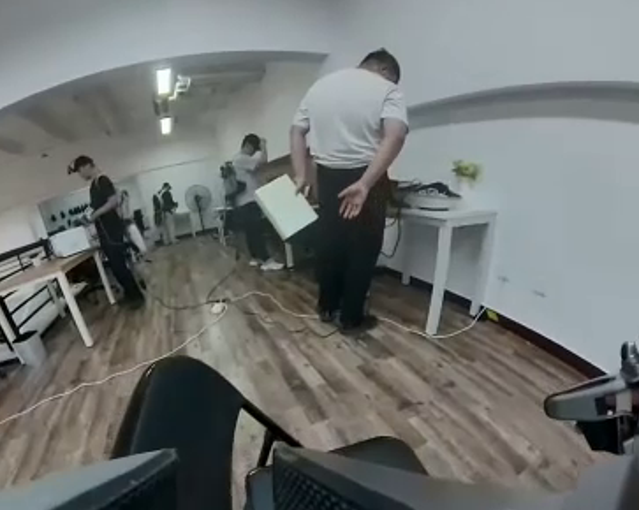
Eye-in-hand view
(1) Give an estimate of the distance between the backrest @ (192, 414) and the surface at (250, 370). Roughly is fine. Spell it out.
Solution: four feet
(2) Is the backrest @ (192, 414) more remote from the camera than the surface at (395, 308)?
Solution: no
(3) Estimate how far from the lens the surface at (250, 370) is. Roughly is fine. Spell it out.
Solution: five feet
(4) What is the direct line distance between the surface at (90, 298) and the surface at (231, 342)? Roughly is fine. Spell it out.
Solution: nine feet
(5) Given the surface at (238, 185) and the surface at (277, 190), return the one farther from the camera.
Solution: the surface at (238, 185)
